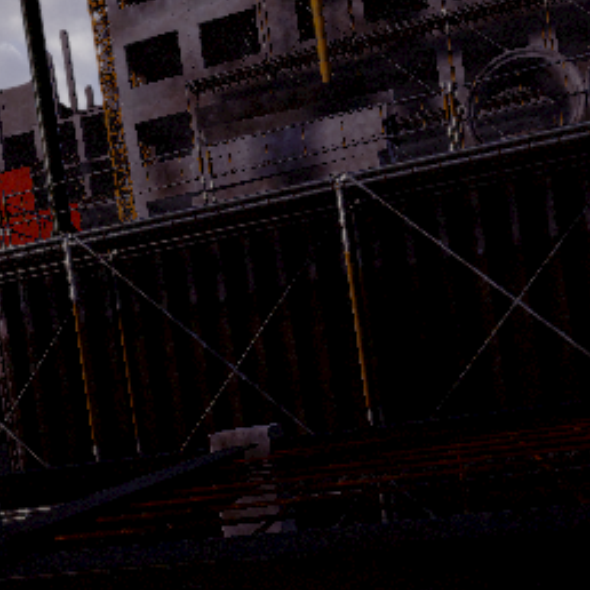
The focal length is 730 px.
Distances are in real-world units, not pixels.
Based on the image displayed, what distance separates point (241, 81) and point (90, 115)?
32.9 metres

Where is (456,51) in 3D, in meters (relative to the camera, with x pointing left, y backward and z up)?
(-7.16, -35.73, 10.64)

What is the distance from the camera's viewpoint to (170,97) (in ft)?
126

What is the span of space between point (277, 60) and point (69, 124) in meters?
37.5

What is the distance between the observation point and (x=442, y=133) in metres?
35.5

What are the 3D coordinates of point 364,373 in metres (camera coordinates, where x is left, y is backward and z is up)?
(-0.90, -9.60, -1.08)

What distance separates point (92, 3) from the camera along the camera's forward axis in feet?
172

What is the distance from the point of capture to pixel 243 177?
50.7ft

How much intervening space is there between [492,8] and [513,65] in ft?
80.9

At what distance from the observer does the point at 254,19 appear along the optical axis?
40019 mm

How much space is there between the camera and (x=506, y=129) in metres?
37.7

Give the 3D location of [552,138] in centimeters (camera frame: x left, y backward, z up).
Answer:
(-325, -998, 190)

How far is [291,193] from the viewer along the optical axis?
10.5 m

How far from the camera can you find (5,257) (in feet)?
35.6

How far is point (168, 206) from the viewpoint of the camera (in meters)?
41.4
